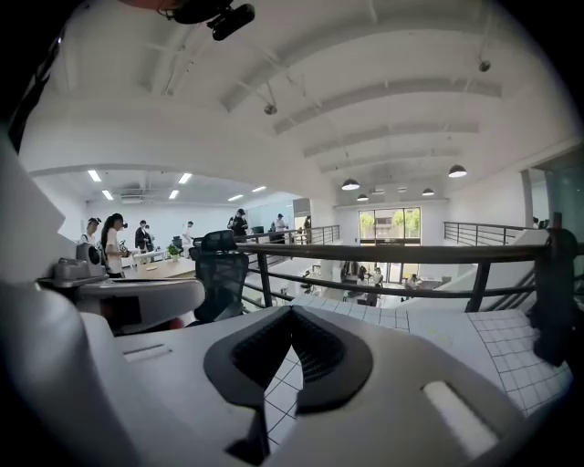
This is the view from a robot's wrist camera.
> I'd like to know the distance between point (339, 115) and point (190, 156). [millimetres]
around 3329 mm
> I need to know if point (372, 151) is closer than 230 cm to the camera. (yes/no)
no
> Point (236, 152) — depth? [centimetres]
around 244.6 cm
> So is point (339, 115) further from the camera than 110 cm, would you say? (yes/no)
yes
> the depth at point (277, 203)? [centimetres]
around 617.4 cm
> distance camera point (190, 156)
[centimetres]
around 171.8 cm
